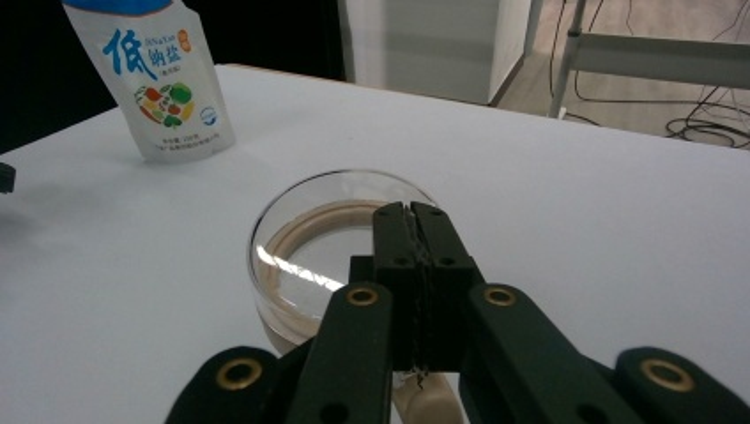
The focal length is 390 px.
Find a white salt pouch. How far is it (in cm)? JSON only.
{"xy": [151, 75], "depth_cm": 34.2}
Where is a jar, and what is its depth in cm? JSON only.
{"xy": [331, 241], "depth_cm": 16.6}
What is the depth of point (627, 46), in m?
1.369
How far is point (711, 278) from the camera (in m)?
0.247
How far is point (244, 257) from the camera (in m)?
0.290
